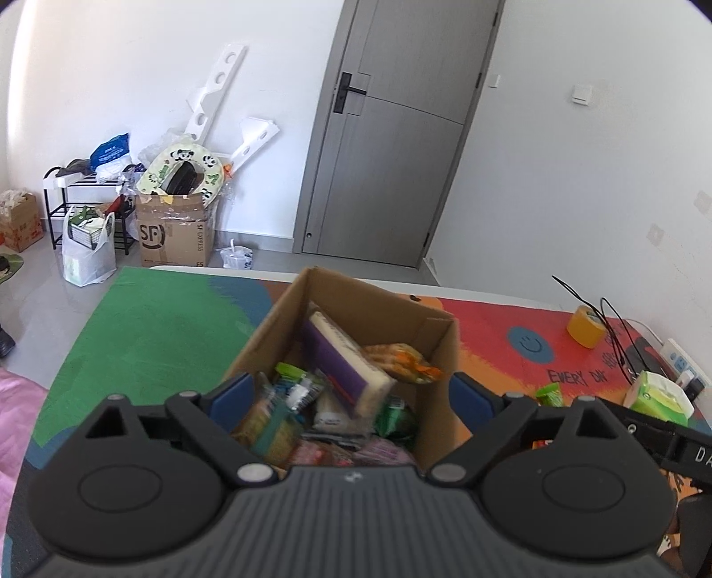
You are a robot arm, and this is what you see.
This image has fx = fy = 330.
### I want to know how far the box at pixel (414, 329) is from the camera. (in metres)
approximately 0.326 m

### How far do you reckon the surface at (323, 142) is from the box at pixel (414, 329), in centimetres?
approximately 162.1 cm

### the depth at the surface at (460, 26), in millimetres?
approximately 1318 mm

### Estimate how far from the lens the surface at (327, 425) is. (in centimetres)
approximately 26.0 cm

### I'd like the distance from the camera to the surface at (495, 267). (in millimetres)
approximately 1449 mm

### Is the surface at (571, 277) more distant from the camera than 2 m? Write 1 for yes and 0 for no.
0

